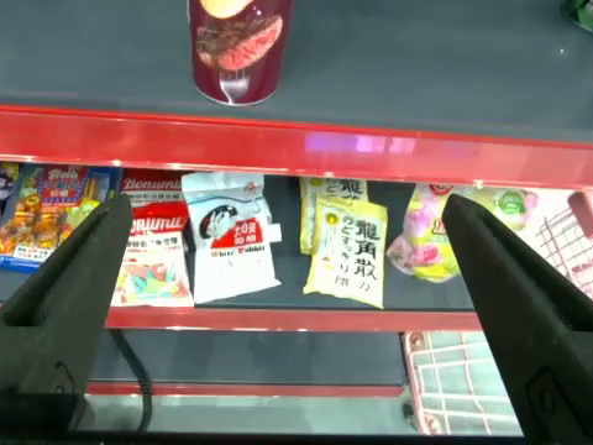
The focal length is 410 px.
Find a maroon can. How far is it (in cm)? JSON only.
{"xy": [236, 45], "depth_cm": 25.0}
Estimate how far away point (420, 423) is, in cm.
96.7
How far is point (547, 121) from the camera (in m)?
0.313
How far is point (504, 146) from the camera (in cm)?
31.0
